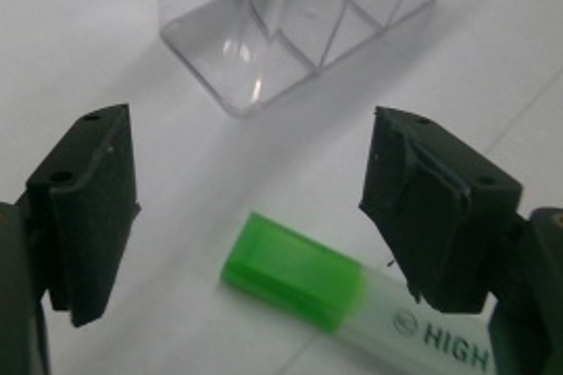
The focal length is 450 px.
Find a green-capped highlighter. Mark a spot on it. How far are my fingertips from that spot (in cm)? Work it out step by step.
Where the fingertips would meet: pixel (241, 163), depth ~ 10.8 cm
Green-capped highlighter: pixel (311, 282), depth ~ 13.7 cm
Ahead = object depth - fingertip depth = 13.7 - 10.8 = 2.9 cm
Right of the fingertips ~ 2.3 cm
Down from the fingertips ~ 3.4 cm
Distance = sqrt(ahead**2 + right**2 + down**2) = sqrt(2.9**2 + 2.3**2 + 3.4**2) = 5.0 cm
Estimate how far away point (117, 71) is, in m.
0.185
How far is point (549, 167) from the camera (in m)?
0.178
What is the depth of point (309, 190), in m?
0.167
